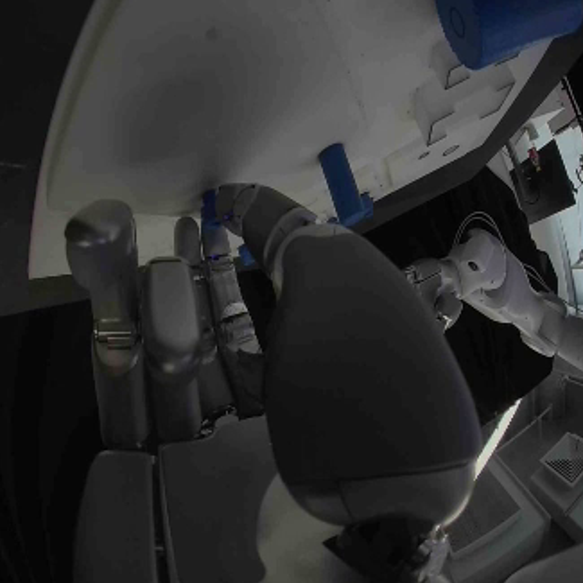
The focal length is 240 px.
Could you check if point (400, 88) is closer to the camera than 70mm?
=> No
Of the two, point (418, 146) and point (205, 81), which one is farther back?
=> Point (418, 146)
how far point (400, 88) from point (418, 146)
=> 95mm
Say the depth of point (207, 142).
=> 83mm
